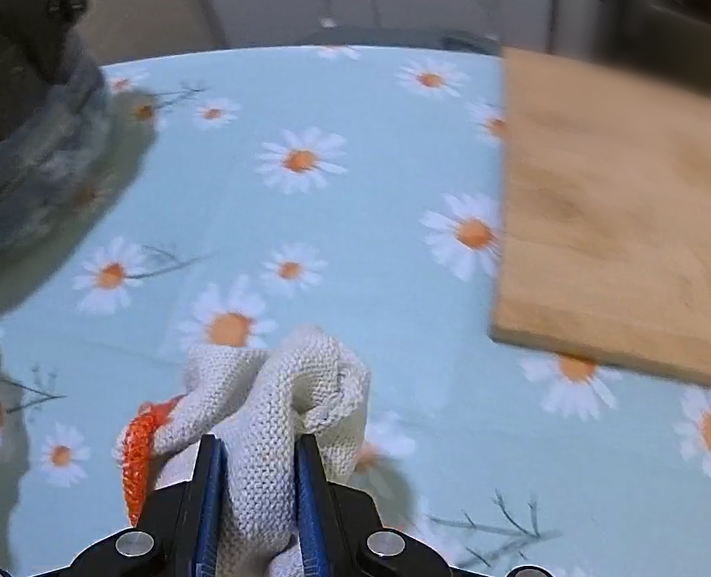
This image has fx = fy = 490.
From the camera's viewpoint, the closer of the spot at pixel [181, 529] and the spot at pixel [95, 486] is the spot at pixel [181, 529].
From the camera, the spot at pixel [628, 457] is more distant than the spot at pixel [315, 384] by 0.090 m.
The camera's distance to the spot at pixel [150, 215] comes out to 0.336 m.
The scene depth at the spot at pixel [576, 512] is 0.216 m.
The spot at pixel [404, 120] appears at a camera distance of 0.352 m.
